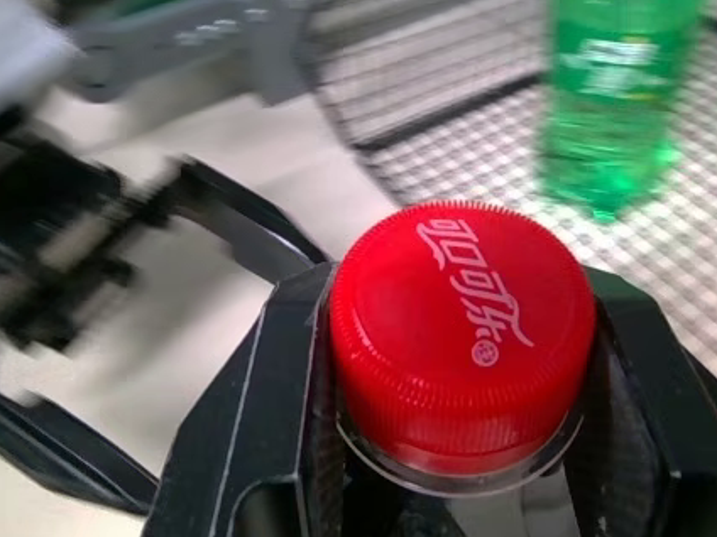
### From this vantage point, how far off is point column 695, row 198, in metres?
about 0.309m

### Does point column 310, row 154 lie farther from the camera than point column 575, row 306?
yes

### Can you see whether point column 131, row 61 or point column 423, row 301 is farther from the camera?
point column 131, row 61

### Which is nearer to us in this shot, point column 208, row 205 or point column 716, row 88?
point column 208, row 205

### If you measured straight from point column 575, row 306 to point column 131, row 61 with a ruler, what would you get, in metres?
about 0.313m

